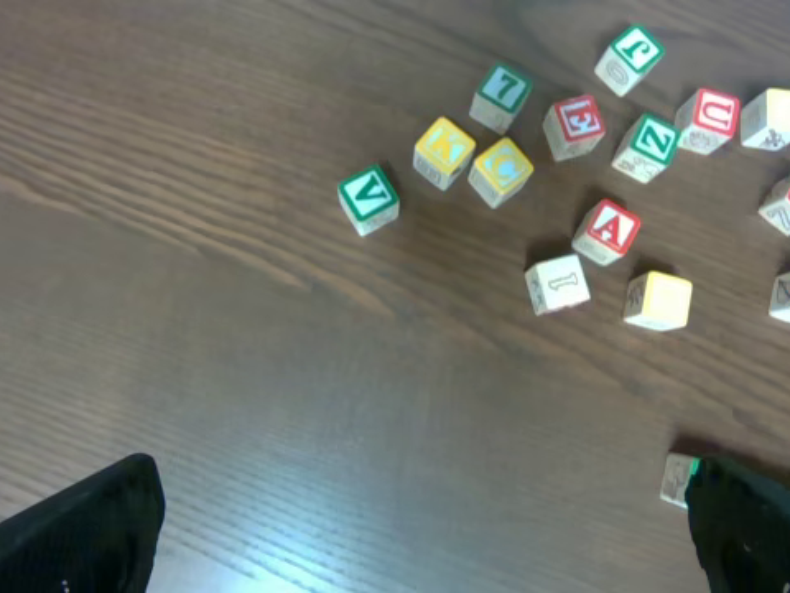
how far forward must the claw go to be level with the block near (634, 55)
A) 62.8cm B) 33.7cm C) 18.1cm D) 117.1cm
Answer: B) 33.7cm
Sideways adjustment for the block near (634, 55)?
A) left by 14.9cm B) right by 14.9cm
Answer: B) right by 14.9cm
Is the yellow cube near (443, 150) located on the left relative to the gripper in this image?
A) Yes B) No
Answer: B) No
Along the gripper's pointing direction, how far is the fingertip plane from the yellow cube near (443, 150)?
A) 14.7cm B) 3.9cm C) 7.6cm D) 28.5cm
Answer: D) 28.5cm
